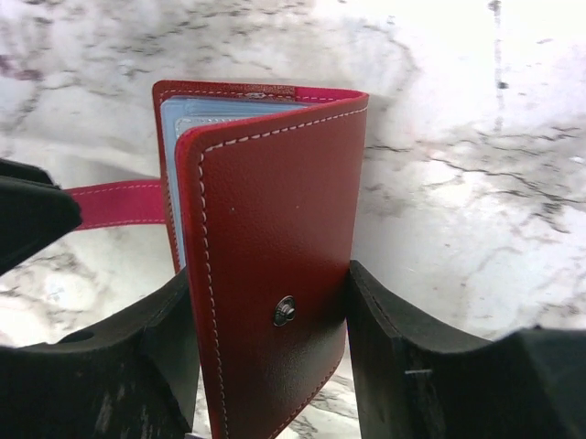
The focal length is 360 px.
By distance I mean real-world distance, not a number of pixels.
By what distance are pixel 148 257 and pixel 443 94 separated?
149mm

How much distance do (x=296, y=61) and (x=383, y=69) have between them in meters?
0.031

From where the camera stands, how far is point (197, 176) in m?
0.070

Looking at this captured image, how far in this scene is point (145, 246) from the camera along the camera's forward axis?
0.175 m

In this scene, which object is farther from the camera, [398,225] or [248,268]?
[398,225]

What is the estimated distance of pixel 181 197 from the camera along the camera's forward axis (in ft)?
0.234

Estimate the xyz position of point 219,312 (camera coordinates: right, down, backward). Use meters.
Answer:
(-0.018, 0.022, -0.085)

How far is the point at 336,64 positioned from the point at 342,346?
110 mm

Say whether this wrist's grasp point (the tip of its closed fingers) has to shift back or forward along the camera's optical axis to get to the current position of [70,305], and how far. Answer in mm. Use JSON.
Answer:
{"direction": "forward", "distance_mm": 56}

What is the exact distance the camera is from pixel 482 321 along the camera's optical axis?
0.152 m

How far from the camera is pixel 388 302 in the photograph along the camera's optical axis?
9.6 centimetres

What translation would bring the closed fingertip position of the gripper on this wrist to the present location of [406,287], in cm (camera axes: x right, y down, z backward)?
(5.3, 0.9, -0.4)

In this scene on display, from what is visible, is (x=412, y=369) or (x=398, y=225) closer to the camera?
(x=412, y=369)

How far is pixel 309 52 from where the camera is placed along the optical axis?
0.412 feet

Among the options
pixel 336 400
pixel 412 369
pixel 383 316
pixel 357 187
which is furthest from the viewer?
pixel 336 400

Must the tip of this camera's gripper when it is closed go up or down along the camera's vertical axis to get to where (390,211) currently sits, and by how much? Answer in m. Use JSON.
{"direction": "up", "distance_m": 0.024}

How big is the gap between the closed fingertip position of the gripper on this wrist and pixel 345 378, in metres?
0.074

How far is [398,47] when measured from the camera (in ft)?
0.390

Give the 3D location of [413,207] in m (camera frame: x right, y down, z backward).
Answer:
(0.046, -0.006, -0.139)

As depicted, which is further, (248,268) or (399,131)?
(399,131)

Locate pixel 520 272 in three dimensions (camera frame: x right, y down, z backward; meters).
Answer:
(0.088, 0.020, -0.140)

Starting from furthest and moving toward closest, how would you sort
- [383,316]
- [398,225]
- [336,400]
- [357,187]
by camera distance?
[336,400] > [398,225] > [357,187] > [383,316]

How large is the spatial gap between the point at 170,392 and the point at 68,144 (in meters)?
0.130

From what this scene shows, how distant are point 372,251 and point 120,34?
0.132 meters

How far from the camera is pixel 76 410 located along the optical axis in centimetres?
5.6

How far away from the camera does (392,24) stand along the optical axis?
0.117m

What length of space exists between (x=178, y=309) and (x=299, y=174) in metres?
0.049
